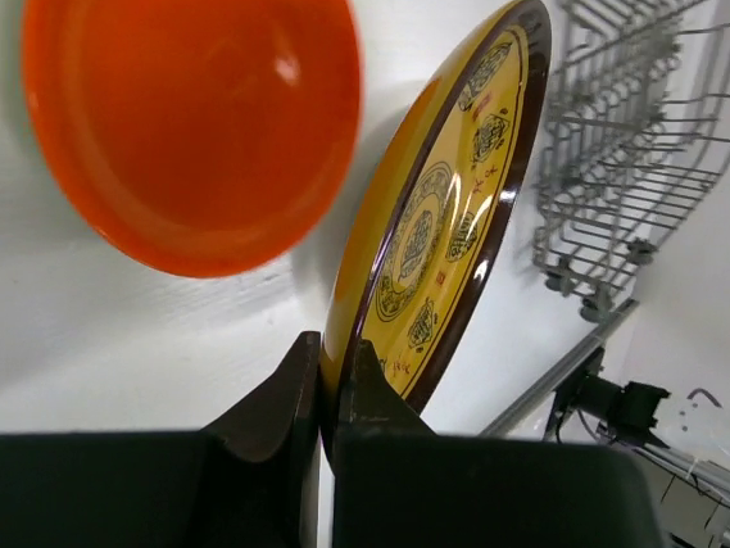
Ranking pixel (261, 148) and pixel (513, 443) by depth, the farther comes out as pixel (261, 148).
From where the picture was taken, pixel (254, 380) is about 29.1 cm away.
Of pixel (48, 393) and pixel (688, 385), nearest the camera position is pixel (48, 393).
The distance from the camera to pixel (708, 181) is 84.8 cm.
